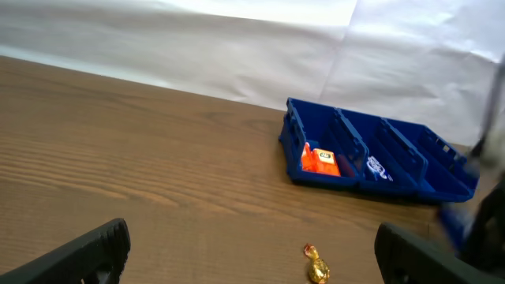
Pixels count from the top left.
For the tool tip to get to the gold candy at x=318, y=268, move it 6.8 cm right, 16.5 cm down and 11.5 cm forward.
From the end effector fingertips to the blue tray at x=423, y=162 it is 39.5 cm.
